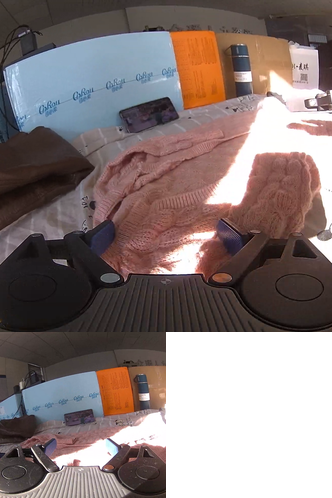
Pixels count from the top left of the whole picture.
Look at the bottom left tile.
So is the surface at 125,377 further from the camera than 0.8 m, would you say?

No.

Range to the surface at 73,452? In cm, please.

24.1 cm.

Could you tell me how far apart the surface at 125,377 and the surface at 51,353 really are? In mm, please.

3428 mm.

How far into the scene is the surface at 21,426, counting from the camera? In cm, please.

41.0 cm.

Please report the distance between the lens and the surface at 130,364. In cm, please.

310.0 cm.

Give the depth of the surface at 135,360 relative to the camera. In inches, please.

127.7 in.

